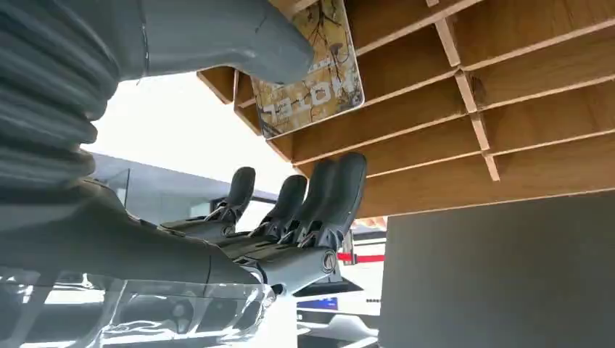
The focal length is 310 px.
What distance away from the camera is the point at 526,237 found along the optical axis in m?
0.23

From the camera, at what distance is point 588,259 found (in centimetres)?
20.5

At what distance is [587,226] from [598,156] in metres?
0.10

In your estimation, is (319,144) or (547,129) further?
(319,144)

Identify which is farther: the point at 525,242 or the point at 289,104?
the point at 525,242

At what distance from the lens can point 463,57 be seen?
119 millimetres

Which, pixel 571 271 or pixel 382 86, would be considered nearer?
pixel 382 86

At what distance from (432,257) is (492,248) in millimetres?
46

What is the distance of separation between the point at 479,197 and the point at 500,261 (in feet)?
0.30

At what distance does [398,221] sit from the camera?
30.0cm

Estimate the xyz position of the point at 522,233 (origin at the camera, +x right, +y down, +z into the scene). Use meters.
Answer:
(0.161, 0.043, 0.234)

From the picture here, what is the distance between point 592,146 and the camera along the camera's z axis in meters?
0.15

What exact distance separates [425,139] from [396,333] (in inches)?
6.65

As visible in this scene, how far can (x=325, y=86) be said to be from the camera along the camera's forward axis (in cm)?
12.3

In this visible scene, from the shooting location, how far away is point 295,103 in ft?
0.43

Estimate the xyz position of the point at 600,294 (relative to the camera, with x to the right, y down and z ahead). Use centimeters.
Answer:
(18.2, 7.4, 19.4)

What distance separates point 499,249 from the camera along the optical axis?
0.24 metres
